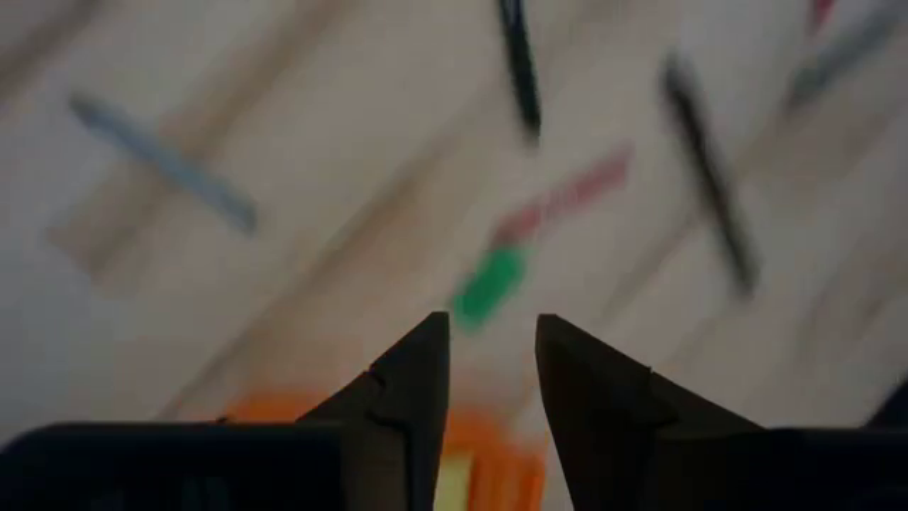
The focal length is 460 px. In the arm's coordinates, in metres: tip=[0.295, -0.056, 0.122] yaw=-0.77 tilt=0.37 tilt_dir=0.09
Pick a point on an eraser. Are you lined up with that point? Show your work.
Eraser: at (488, 284)
Where the gripper would land: (414, 279)
Offset right in the picture ~ 0.040 m
Offset up in the picture ~ -0.003 m
Picture right, in the arm's axes = (cos(yaw), sin(yaw)) = (cos(-0.77), sin(-0.77)) = (0.718, -0.696)
Picture up, in the arm's axes = (-sin(yaw), cos(yaw)) = (0.696, 0.718)
Move = offset right * picture right + offset up * picture up = 0.040 * (0.718, -0.696) + (-0.003) * (0.696, 0.718) = (0.027, -0.030) m
New position = tip + move = (0.295, -0.056) + (0.027, -0.030) = (0.322, -0.086) m
Distance to move = sqrt(0.027**2 + (-0.030)**2) = 0.040 m
Lined up (within 0.02 m)? 0.040 >= 0.02, so no
